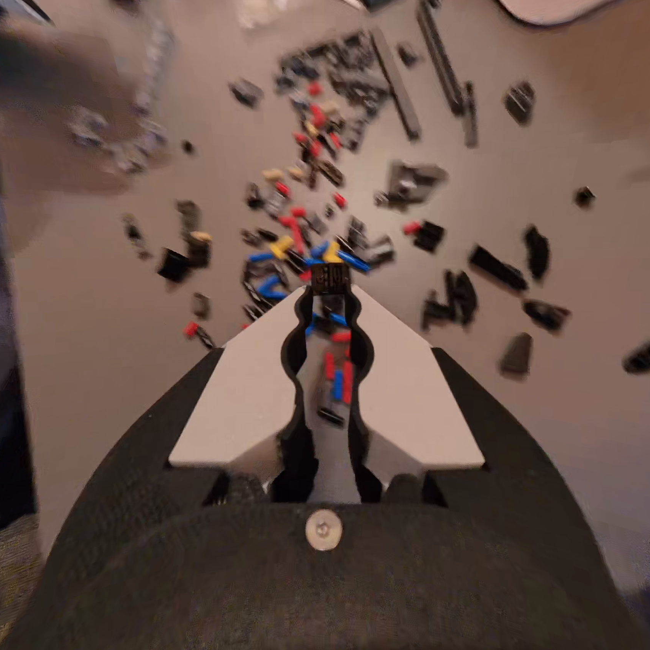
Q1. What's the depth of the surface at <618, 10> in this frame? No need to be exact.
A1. Approximately 21 cm.

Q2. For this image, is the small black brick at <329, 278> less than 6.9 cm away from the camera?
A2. No.

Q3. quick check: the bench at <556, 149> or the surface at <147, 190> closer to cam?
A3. The bench at <556, 149>.

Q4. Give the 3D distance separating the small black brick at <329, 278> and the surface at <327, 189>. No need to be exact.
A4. Approximately 11 cm.

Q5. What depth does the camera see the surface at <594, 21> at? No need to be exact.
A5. Approximately 21 cm.

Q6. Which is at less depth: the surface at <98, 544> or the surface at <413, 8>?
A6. The surface at <98, 544>.

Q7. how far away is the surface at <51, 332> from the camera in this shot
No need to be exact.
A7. Approximately 23 cm.

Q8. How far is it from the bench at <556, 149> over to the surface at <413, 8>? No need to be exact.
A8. Approximately 16 cm.

